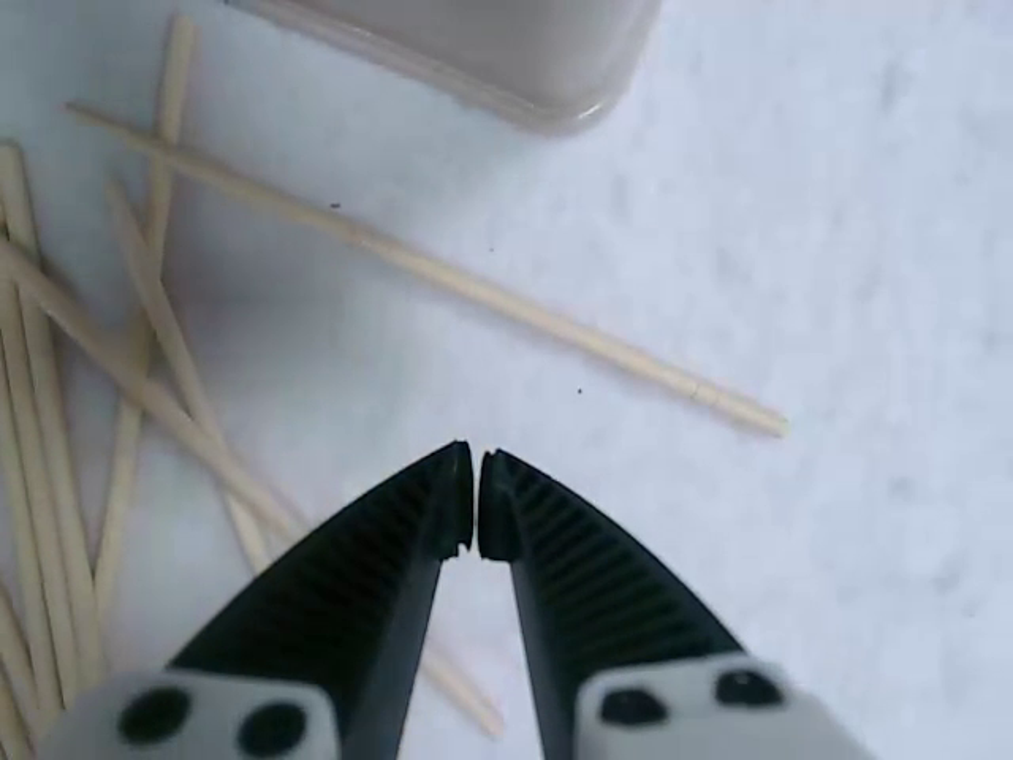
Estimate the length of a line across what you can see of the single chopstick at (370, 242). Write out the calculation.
Actual size ≈ 20.0 cm
Edges: (69, 107), (788, 430)
Apparent size = √((788 - 69)² + (430 - 107)²) = 788 px
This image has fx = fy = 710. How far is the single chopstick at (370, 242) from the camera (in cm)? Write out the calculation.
Distance = focal length × actual size / apparent size = 710 × 20.0 / 788 = 18.0 cm
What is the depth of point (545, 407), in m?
0.18
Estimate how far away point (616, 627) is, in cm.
8.9
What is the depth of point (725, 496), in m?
0.18
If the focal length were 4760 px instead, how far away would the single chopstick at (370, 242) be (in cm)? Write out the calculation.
Distance = focal length × actual size / apparent size = 4760 × 20.0 / 788 = 120.8 cm
